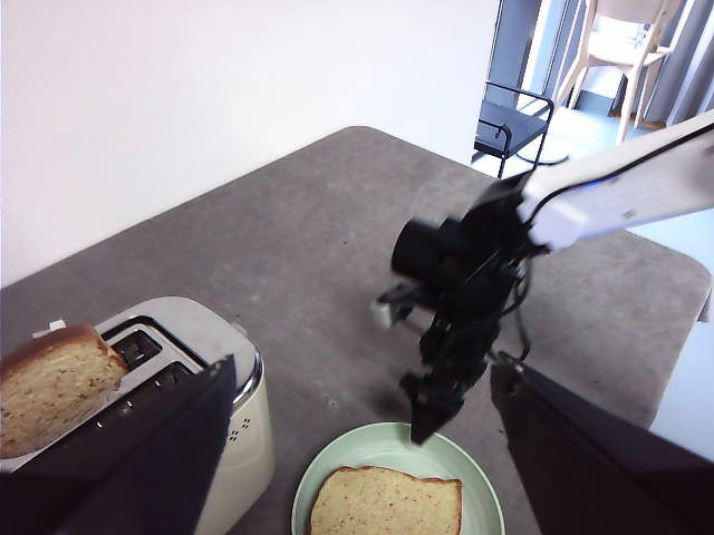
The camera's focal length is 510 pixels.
**Question:** If the bread seen at (370, 501) stays put and the toaster seen at (167, 339) is nudged sideways toward it, is the toaster seen at (167, 339) nudged left or right?
**Answer:** right

**Question:** Turn this picture upside down. Is the toaster seen at (167, 339) then on the left or right of the bread seen at (370, 501)?
**Answer:** right

